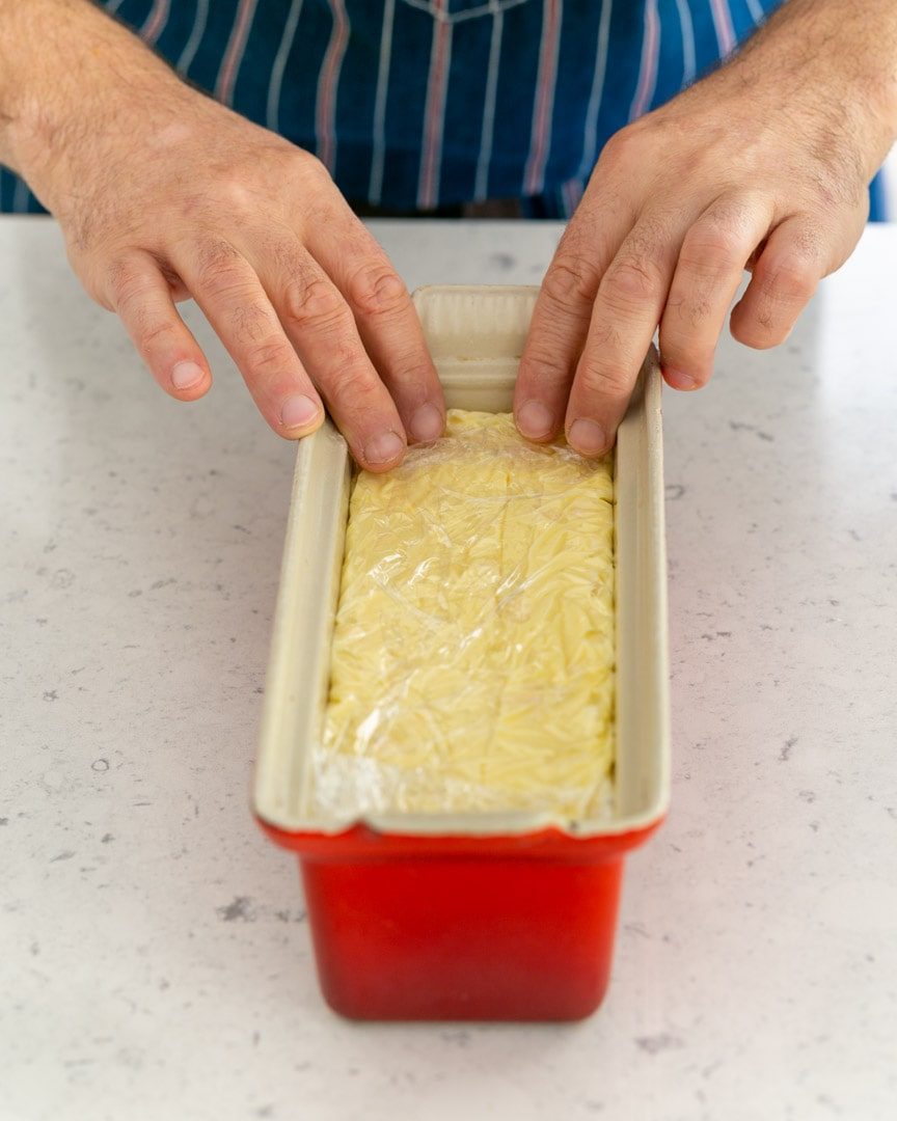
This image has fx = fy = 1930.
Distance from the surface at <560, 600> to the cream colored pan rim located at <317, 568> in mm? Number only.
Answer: 81
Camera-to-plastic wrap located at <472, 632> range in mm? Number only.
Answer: 639
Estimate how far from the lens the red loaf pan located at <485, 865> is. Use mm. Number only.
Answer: 543
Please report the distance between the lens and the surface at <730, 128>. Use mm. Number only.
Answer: 722
